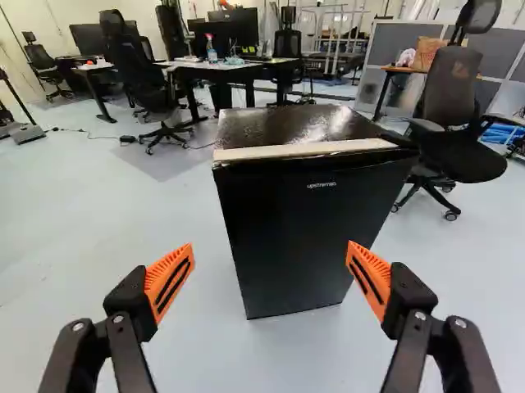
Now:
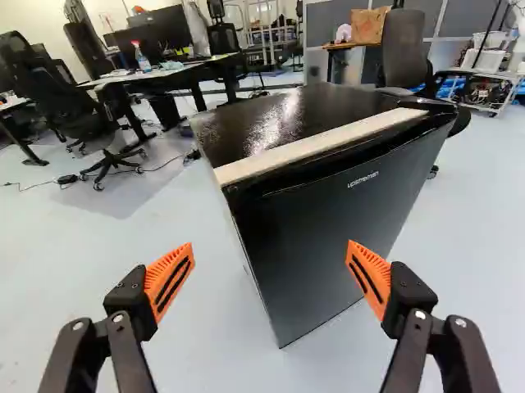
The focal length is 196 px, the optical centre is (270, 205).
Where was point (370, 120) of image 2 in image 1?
[345, 142]
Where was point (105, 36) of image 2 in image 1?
[189, 21]
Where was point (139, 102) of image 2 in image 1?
[202, 87]
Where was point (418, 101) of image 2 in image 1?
[393, 136]
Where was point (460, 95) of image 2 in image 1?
[517, 145]
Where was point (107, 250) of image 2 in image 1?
[141, 203]
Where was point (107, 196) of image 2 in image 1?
[154, 161]
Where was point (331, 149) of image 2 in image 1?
[299, 156]
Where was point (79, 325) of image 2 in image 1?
on the gripper
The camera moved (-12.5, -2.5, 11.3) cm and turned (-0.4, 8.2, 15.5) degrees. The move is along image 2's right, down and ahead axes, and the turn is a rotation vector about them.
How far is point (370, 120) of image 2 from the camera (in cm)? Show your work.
Match in image 1: (345, 142)
Lens distortion: small
Corrected for the turn = (345, 142) rotated by (0.4, -8.2, -15.5) degrees = (296, 129)
Disparity in x = 296 − 370 = -74 px
Pixels from centre = 296 − 270 = 26 px
Depth = (focal length × move right − pixels from centre × move ahead) / disparity = (196 × (-12.5) − 26 × 11.3) / (-74) = (-2450 − 293.8) / (-74) = -2743.8 / (-74) = 37.1 cm
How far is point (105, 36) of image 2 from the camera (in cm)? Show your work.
Match in image 1: (189, 21)
Lens distortion: too large to triangulate
Estimated depth ≈ 404.7 cm
